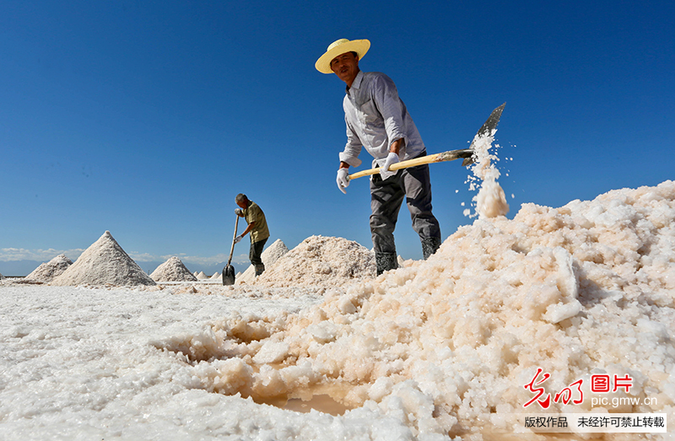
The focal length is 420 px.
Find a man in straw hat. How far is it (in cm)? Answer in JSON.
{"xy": [386, 148], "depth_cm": 292.2}
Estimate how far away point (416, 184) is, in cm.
268.4
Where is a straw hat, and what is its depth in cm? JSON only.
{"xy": [340, 51], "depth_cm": 286.4}
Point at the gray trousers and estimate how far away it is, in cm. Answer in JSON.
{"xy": [392, 203], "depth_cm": 300.9}
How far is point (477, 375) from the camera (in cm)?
139.3
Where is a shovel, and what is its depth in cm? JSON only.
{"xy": [444, 155], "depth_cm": 249.3}
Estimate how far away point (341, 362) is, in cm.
157.8
